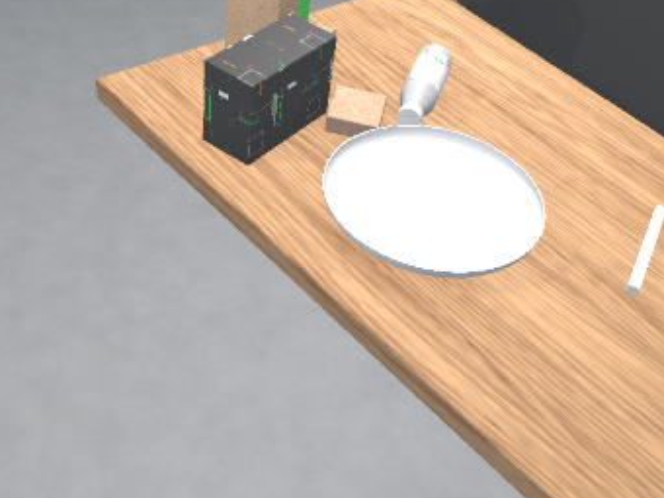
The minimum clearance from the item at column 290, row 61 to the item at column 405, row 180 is 7.3 centimeters.
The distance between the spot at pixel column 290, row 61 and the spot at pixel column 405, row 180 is 18.8 centimeters.
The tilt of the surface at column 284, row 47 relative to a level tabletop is 0°.
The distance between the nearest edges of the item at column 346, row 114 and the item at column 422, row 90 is 1.6 centimeters.
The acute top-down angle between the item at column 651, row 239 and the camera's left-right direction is 64°.
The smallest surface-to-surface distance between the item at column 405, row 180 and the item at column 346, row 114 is 1.0 centimeters.
